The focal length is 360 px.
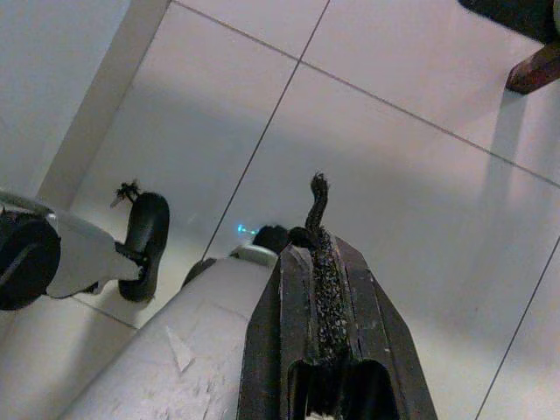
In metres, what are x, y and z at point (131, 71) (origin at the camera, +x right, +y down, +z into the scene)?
(-0.281, -0.251, 0.666)

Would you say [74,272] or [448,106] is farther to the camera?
[448,106]

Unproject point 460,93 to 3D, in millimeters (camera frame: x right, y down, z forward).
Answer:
(342, -211, 669)

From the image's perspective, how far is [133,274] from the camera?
56.5 cm

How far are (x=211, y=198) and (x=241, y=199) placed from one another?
2.25 inches

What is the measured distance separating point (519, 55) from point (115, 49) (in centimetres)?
74.0

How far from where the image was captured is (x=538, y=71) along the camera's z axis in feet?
1.91

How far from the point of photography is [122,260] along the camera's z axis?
1.695 ft

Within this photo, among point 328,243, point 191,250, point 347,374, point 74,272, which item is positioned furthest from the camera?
point 191,250

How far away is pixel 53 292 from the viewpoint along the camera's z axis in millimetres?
374

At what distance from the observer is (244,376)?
64 millimetres

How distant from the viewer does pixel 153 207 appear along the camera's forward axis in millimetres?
634

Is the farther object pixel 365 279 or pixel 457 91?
pixel 457 91

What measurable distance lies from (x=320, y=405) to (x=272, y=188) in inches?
23.10

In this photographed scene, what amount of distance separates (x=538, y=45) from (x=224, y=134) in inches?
24.28

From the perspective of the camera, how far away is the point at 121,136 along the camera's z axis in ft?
2.16

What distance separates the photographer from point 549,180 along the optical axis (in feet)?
2.18

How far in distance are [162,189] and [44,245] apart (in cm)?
33.5

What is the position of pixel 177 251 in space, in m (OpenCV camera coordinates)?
(-0.189, 0.086, 0.648)

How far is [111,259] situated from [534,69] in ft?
2.38

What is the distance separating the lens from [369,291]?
80 mm

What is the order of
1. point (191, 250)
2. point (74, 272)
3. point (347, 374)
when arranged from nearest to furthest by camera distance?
point (347, 374)
point (74, 272)
point (191, 250)

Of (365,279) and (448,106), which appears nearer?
(365,279)
